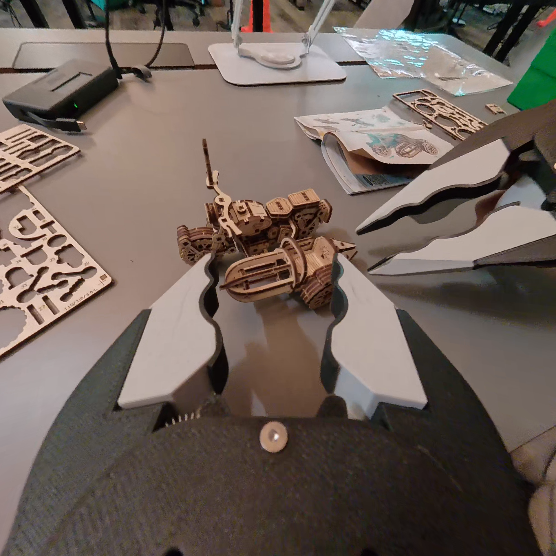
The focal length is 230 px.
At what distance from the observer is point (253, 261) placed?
0.511 ft

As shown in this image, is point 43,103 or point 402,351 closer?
point 402,351

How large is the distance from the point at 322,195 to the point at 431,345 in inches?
8.49

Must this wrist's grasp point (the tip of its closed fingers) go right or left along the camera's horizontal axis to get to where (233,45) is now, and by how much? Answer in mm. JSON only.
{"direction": "left", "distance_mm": 77}

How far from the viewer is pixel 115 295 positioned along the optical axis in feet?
0.587

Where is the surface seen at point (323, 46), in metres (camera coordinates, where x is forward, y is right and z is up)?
(0.492, 0.095, 0.488)

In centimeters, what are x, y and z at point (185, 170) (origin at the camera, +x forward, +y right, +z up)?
(25.8, -10.3, 11.8)

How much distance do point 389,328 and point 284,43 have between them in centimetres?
62.1

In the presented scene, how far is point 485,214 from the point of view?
0.187 m

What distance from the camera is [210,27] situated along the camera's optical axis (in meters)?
2.452

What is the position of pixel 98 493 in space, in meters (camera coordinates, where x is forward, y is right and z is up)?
(0.042, -0.033, -0.039)

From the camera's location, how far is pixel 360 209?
25.2cm

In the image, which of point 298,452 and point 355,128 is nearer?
point 298,452

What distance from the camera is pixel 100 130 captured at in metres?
0.280

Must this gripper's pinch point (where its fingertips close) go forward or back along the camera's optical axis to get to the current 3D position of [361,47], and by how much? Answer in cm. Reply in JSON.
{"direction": "forward", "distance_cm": 36.1}

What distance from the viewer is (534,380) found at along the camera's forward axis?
17.5cm

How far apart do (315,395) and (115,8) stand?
13.444 feet

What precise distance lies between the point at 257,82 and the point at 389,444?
0.482 m

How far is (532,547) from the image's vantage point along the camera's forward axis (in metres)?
0.040

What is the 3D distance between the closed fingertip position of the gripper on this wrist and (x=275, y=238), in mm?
43

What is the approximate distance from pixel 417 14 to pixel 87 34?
248.9 cm

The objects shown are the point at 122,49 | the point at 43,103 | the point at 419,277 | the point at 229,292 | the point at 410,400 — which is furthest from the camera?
the point at 122,49

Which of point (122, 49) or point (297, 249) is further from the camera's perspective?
point (122, 49)

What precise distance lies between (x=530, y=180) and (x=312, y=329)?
0.560 ft

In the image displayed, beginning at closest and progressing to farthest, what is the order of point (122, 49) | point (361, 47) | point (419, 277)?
point (419, 277)
point (122, 49)
point (361, 47)

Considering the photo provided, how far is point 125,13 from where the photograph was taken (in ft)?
7.978

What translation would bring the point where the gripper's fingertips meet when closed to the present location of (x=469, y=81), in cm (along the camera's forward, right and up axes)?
(31.2, 38.1, 37.6)
